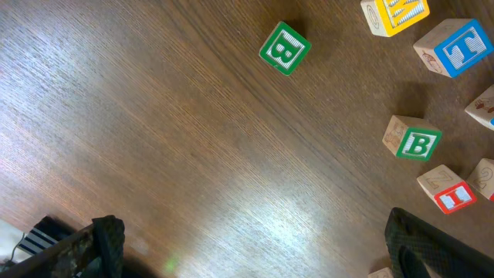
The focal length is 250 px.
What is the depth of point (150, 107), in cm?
25.5
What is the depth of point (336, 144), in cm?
25.6
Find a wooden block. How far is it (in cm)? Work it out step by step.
Position in the image: (455, 45)
Edge pixels: (439, 25), (468, 67)
Apparent size = √((468 - 439)² + (67 - 25)²) = 51 px
Real size ≈ 4.0 cm
Distance = focal length · real size / apparent size = 250 · 4.0 / 51 = 19.6 cm
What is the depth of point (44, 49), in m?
0.237
